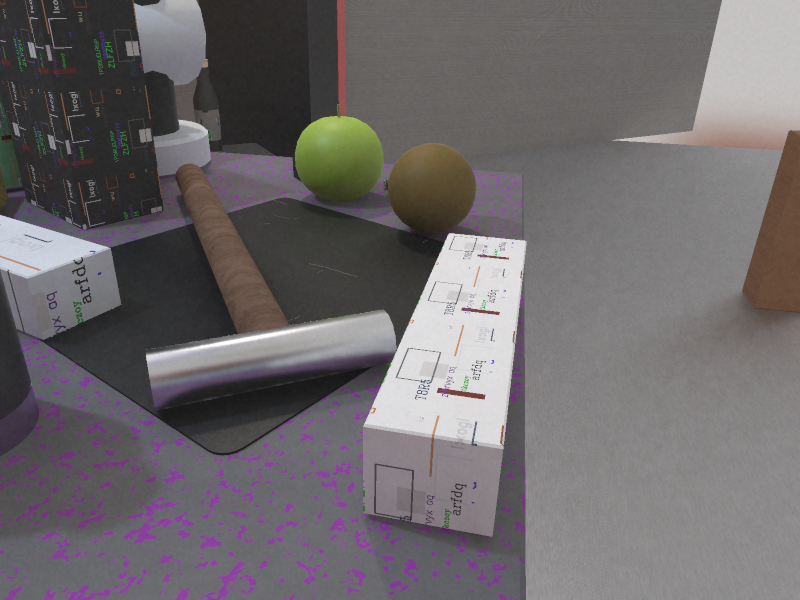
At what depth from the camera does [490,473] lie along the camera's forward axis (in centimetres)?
20.4

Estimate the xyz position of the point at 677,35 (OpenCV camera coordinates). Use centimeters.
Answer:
(200.3, -191.0, 456.5)

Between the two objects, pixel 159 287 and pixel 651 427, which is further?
pixel 651 427

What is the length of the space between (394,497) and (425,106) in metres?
3.77

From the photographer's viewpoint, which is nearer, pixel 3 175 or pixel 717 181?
pixel 3 175

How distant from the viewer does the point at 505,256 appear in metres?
0.34

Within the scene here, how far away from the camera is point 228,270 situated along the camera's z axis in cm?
35.5

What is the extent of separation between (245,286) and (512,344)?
0.15 meters

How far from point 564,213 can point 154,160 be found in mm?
2772

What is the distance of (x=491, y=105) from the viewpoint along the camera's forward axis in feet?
13.15

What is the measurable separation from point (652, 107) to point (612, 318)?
10.718 feet

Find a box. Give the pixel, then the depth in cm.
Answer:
[448,393], 22.5 cm

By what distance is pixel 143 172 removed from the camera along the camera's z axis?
497 millimetres

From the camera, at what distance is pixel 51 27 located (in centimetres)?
41.7

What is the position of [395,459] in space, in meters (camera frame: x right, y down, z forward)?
(-0.002, 0.053, 0.211)

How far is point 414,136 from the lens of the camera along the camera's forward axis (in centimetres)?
382.2

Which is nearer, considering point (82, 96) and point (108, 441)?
point (108, 441)

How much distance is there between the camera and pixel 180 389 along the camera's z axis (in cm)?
26.6
